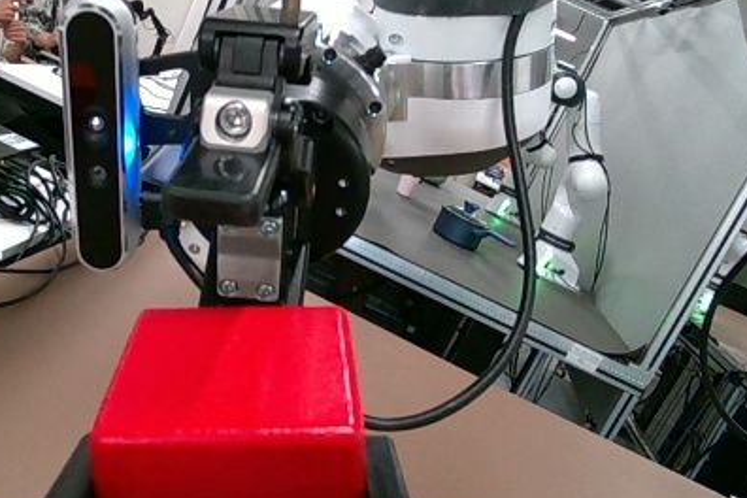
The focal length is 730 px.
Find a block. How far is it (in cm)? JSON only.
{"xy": [229, 474], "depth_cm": 11.9}
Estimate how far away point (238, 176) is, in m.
0.198
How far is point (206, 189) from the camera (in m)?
0.195
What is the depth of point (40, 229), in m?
1.084
